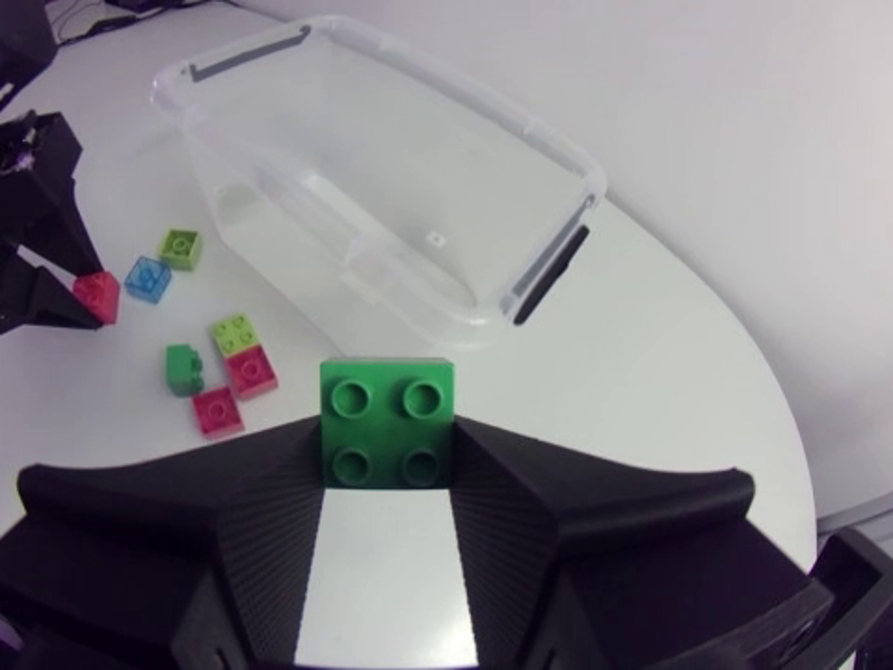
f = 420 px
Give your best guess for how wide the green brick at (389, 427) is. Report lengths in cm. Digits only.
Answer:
3.1
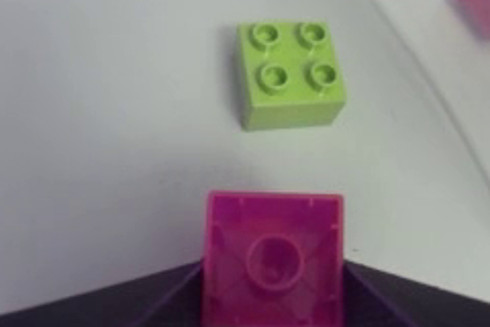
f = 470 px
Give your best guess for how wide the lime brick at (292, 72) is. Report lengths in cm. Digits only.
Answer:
3.1
